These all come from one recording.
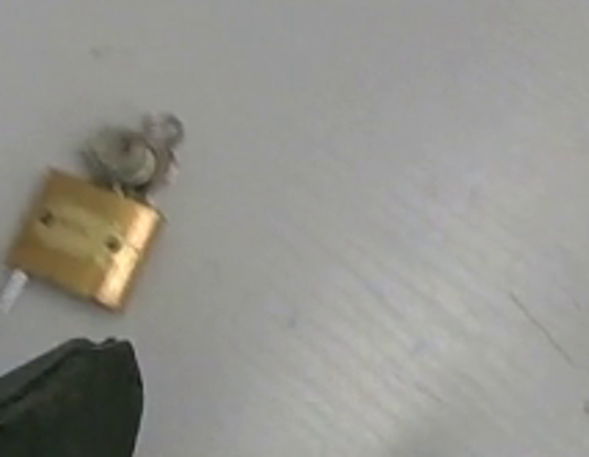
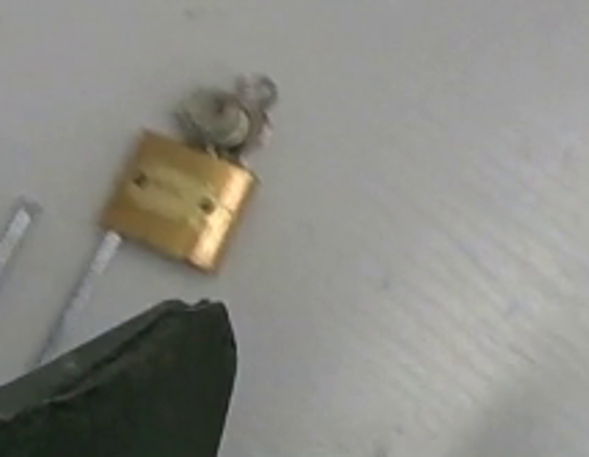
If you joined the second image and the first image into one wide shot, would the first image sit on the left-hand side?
no
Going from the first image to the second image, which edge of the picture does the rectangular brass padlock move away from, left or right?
left
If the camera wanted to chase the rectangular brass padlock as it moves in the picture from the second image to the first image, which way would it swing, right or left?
left
